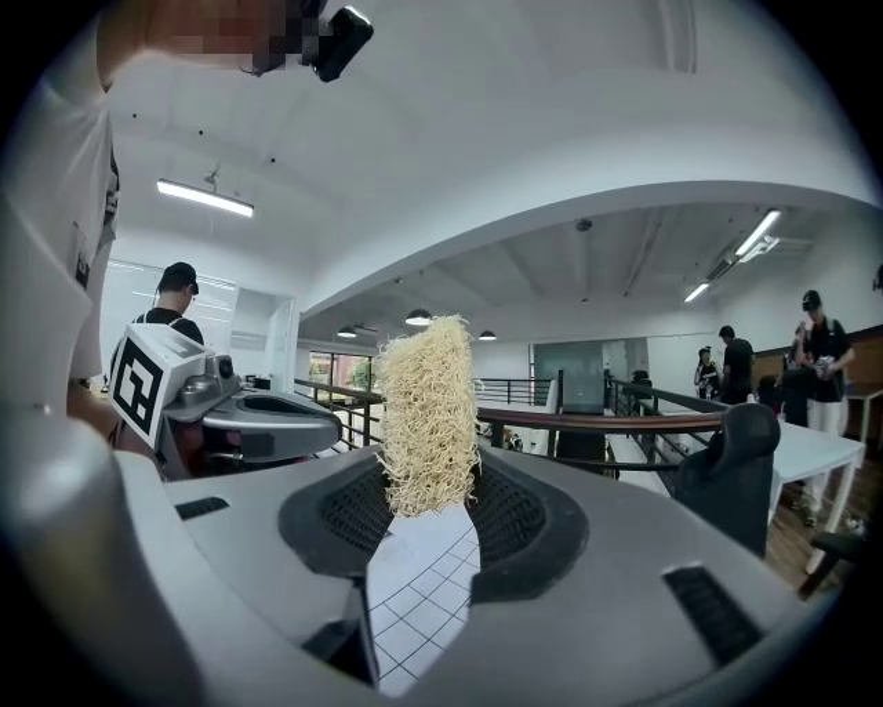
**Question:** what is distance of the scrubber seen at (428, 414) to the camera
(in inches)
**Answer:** Maybe 3.3in.

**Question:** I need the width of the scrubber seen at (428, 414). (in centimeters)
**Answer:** About 4.0cm across.

